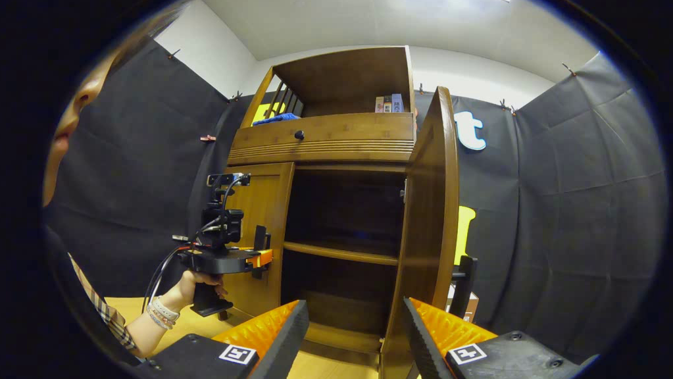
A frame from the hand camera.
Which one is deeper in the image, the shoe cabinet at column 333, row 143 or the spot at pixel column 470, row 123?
the spot at pixel column 470, row 123
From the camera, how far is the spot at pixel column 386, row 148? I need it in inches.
17.8 in
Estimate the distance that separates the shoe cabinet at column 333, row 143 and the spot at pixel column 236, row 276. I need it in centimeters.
49.4 cm
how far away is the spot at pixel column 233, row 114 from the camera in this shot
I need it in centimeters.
128.4 cm
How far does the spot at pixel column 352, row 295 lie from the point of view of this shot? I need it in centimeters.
70.8 cm
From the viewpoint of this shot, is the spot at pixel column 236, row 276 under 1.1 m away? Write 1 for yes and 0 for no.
1
